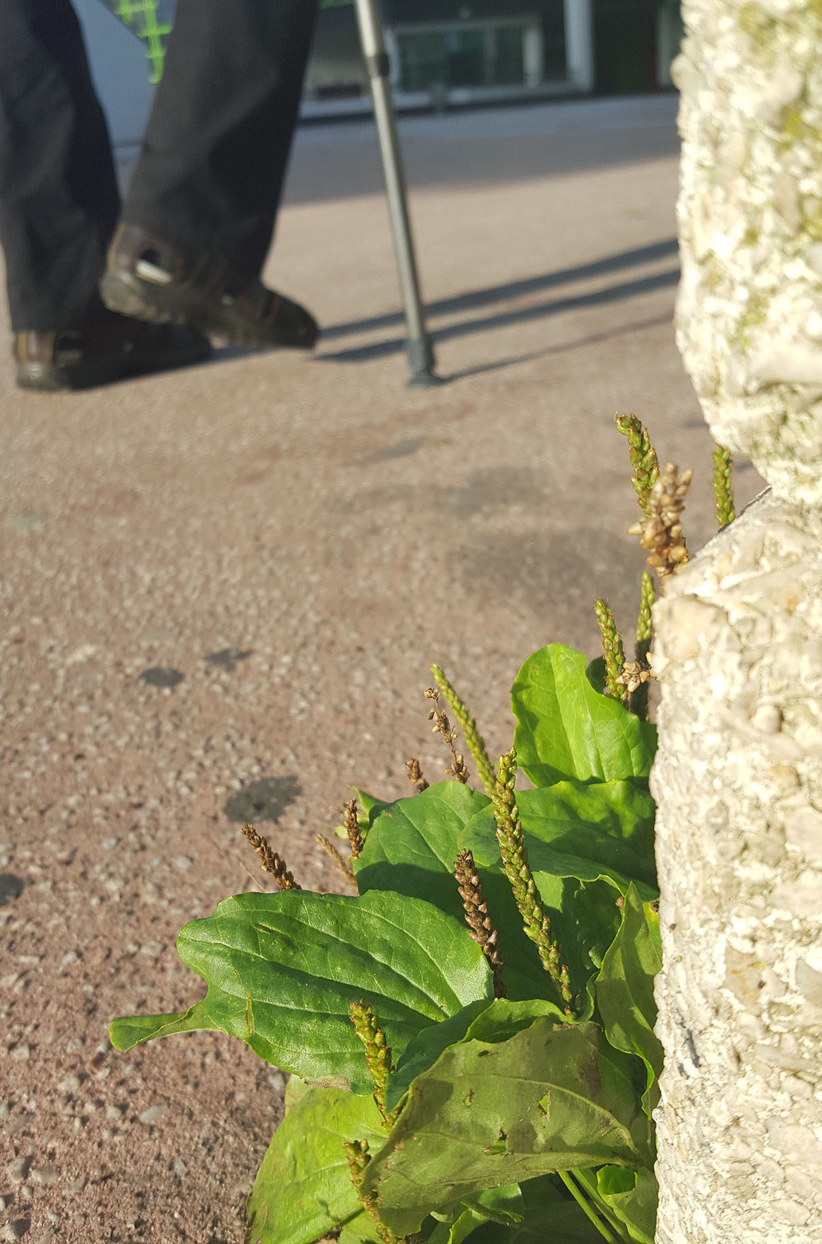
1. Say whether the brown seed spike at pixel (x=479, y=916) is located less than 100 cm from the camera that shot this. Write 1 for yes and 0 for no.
1
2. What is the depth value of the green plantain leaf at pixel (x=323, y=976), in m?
0.658 m
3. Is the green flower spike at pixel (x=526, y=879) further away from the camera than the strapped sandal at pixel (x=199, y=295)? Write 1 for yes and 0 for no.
0
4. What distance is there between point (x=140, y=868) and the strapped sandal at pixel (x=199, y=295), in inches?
35.9 in
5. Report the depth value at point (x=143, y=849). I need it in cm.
100.1 cm
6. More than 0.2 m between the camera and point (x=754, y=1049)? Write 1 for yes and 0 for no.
1
